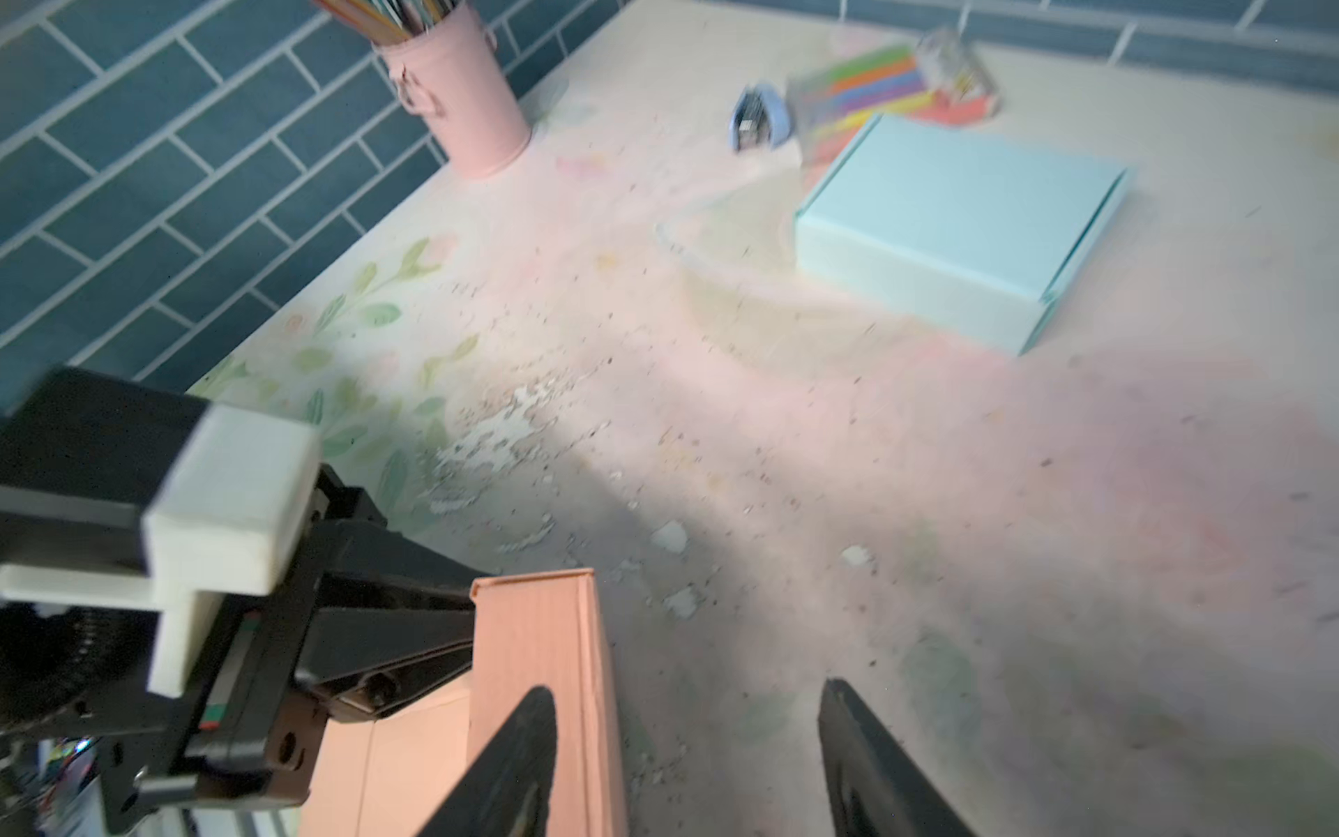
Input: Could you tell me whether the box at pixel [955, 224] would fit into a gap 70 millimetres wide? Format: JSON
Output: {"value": false}
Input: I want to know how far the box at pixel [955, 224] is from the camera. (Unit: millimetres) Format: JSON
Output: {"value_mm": 270}
